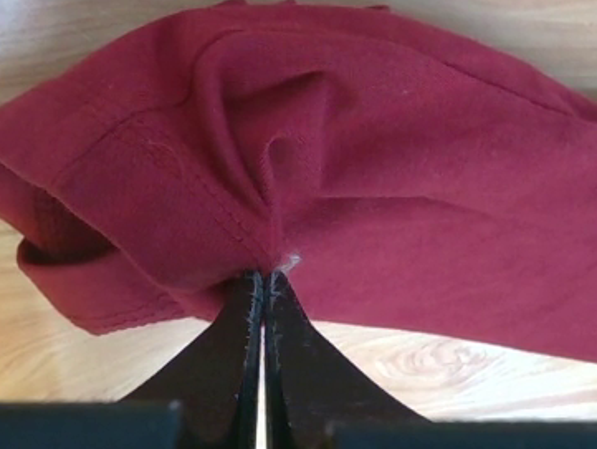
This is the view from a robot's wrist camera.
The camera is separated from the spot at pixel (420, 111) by 0.17 m.
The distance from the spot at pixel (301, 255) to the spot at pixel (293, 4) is 0.07 m.
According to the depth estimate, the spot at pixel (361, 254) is 0.20 m from the camera.
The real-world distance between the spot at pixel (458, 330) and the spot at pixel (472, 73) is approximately 0.12 m.
